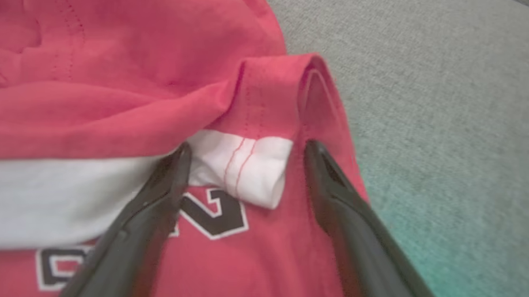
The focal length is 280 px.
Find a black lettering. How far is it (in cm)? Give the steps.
Location: (214, 216)
Edges: (189, 219), (242, 206)
Size in pixels = √((242 − 189)² + (219 − 206)²) = 55 px
Real size ≈ 1.7 cm
Depth = focal length × real size / size in pixels = 280 × 1.7 / 55 = 8.7 cm
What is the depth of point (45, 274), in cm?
6.8
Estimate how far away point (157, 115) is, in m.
0.086
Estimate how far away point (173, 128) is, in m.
0.087
